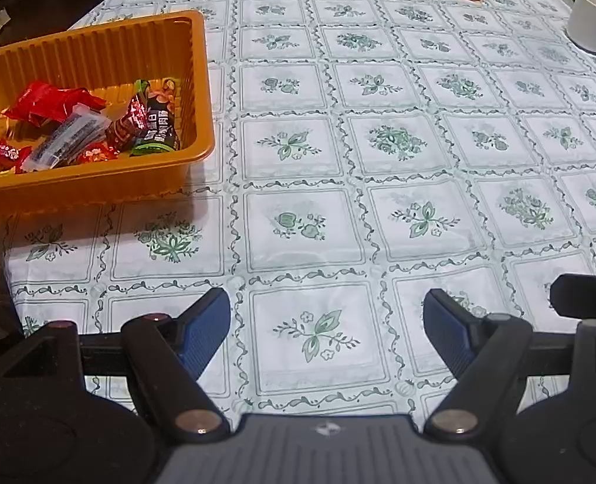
<question>Quick one: depth of the point at (x=436, y=247)?</question>
<answer>About 32.6 cm</answer>
<question>Quick check: how far is the point at (x=267, y=7) from the point at (x=145, y=60)?</question>
<answer>About 20.8 cm</answer>
<question>Measured from the camera, is the point at (x=417, y=163) farther than the point at (x=549, y=450)? Answer yes or no.</question>
<answer>Yes</answer>
<question>What's the range from the camera to the point at (x=47, y=109)?</question>
<answer>About 35.5 cm</answer>
